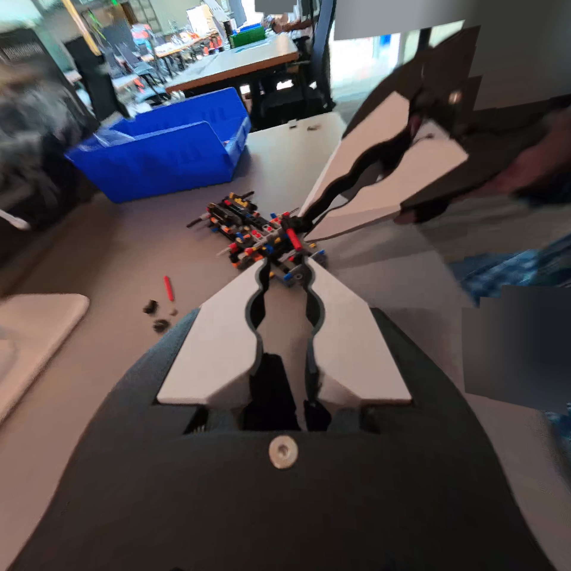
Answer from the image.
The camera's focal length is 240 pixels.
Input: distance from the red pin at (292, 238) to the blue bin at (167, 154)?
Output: Around 14.6 inches
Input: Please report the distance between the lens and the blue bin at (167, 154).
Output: Around 16.1 inches
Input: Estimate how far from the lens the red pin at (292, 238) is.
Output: Around 6.6 inches
